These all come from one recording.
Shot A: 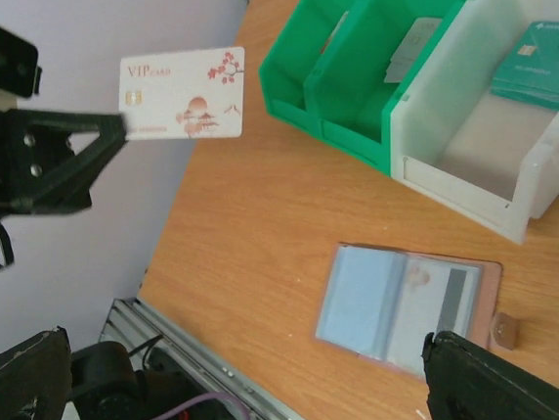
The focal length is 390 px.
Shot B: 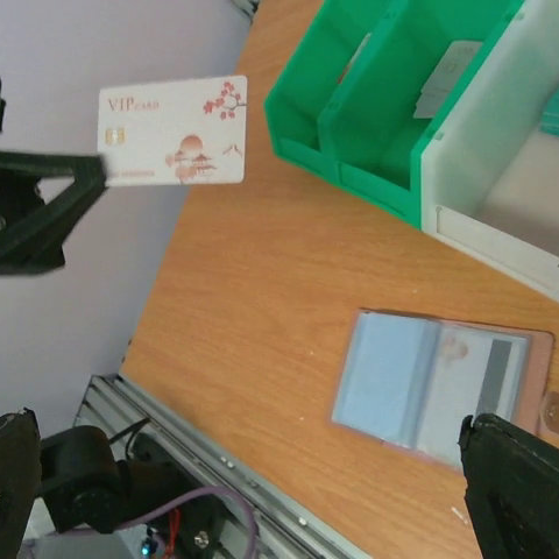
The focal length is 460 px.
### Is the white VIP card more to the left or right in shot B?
Left

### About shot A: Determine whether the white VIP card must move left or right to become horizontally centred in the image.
Right

